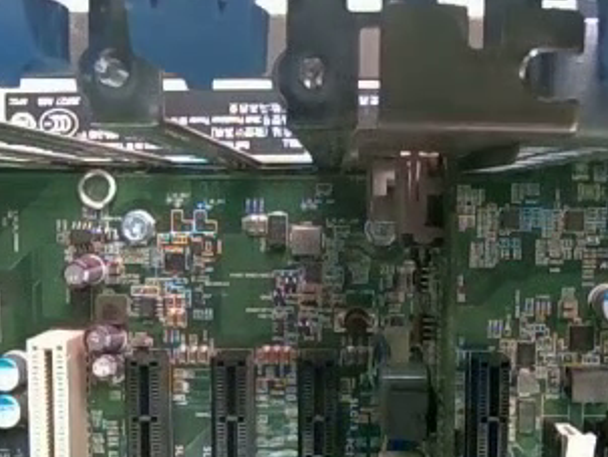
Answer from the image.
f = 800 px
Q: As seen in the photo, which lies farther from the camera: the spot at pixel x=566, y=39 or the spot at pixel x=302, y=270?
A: The spot at pixel x=302, y=270
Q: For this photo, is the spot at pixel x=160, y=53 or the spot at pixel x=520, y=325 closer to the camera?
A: The spot at pixel x=160, y=53
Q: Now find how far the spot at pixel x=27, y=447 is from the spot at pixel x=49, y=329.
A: 29 mm
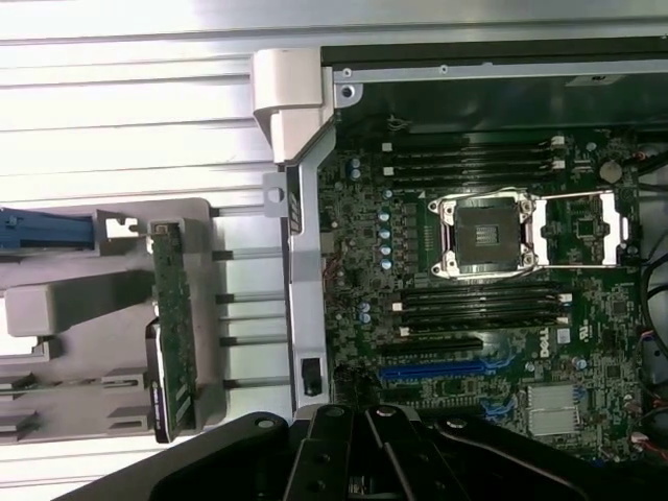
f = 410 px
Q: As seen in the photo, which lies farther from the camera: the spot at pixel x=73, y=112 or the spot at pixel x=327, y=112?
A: The spot at pixel x=73, y=112
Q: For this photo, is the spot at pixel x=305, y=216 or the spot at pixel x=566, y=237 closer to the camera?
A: The spot at pixel x=305, y=216
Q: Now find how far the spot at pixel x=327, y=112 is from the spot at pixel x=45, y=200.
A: 308 mm
